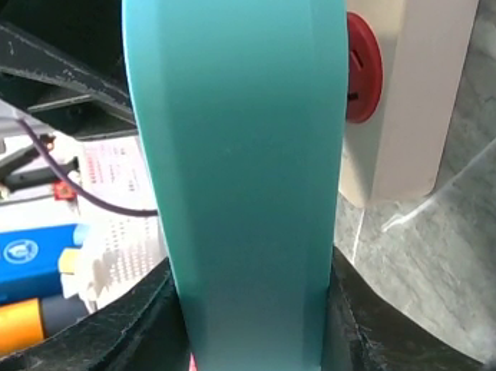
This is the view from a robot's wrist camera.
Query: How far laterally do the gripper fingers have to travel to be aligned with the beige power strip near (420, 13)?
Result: Right by 4.7 centimeters
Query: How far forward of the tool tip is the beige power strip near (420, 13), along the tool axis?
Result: 6.3 centimeters
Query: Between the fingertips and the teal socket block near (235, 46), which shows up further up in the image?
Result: The teal socket block near (235, 46)
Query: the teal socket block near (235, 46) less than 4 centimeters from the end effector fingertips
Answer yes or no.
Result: No
